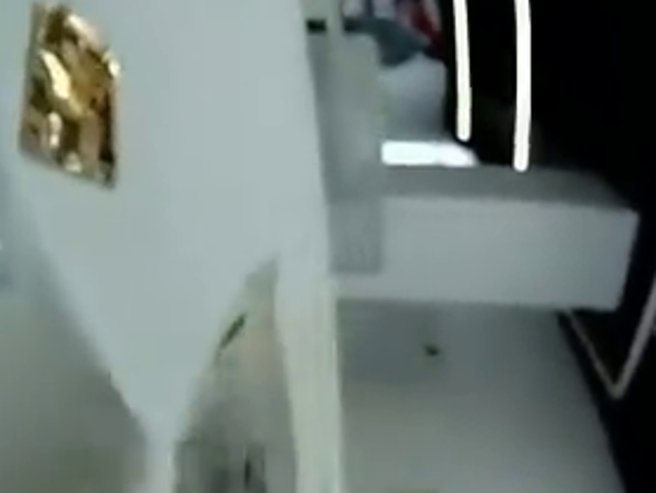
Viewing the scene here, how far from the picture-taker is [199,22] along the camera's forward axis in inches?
14.67

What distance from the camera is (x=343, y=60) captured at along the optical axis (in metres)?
1.18

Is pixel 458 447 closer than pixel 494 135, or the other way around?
pixel 458 447

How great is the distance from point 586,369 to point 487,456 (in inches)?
44.39

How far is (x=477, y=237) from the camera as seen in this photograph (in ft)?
9.00

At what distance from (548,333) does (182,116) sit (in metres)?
3.64

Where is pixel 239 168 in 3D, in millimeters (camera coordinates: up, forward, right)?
(74, 457, -79)

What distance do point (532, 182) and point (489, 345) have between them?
47.01 inches

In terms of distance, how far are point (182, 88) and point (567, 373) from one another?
341.4 cm

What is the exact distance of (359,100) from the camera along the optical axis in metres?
1.24

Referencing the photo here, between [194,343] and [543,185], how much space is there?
2.89 meters

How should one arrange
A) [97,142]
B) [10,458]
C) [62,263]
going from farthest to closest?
[97,142] → [62,263] → [10,458]

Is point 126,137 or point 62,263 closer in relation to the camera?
point 62,263

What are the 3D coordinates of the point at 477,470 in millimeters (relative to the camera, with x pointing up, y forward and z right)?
(-1194, 2526, 880)

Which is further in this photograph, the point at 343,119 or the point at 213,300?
the point at 343,119

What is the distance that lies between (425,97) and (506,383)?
11.900 feet

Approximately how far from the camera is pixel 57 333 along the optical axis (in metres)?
0.17

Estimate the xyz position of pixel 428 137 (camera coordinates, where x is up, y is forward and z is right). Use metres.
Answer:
(1.318, 5.791, 1.189)

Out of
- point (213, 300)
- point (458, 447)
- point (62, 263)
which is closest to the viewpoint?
point (62, 263)

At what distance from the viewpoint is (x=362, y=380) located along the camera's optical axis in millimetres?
3120

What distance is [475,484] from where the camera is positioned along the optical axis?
2.44 metres

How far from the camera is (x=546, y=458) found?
8.398 ft

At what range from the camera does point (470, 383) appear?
3.07 meters
